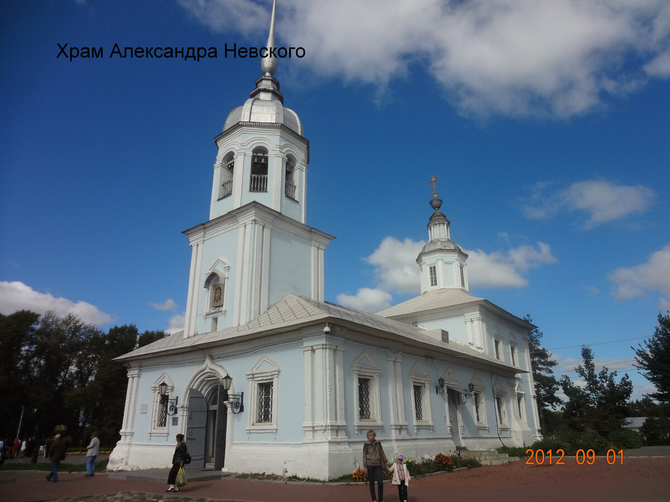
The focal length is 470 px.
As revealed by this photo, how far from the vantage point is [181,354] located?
53.7 feet

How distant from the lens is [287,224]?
18.1 m

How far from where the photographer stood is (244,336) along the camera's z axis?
14031mm

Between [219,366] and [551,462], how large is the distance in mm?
11861

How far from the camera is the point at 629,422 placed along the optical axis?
33500mm

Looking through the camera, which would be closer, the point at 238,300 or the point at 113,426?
the point at 238,300

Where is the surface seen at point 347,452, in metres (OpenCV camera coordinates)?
(0.30, 5.09, 11.93)

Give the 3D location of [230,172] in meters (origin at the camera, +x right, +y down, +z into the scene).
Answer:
(-4.36, -3.30, 19.73)

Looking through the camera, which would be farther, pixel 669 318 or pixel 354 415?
pixel 669 318

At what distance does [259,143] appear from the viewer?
18.8 meters

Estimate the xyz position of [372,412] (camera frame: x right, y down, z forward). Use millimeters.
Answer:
(1072, 4667, 13625)

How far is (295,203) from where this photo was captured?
19.0 metres

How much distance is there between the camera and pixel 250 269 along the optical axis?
1631 centimetres

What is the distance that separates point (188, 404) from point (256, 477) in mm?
4189

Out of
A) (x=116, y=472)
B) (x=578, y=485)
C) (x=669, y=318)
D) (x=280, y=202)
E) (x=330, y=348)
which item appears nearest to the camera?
(x=578, y=485)

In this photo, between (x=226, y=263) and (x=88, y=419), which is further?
(x=88, y=419)

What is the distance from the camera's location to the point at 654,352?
30.0 metres

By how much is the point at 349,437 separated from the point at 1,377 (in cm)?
2741

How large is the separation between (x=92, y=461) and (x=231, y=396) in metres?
5.15

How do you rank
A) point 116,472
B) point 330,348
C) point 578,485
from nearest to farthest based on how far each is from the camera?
point 578,485
point 330,348
point 116,472

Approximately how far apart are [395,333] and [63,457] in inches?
399

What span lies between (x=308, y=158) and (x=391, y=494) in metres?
14.1

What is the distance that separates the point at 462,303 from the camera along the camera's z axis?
75.7ft
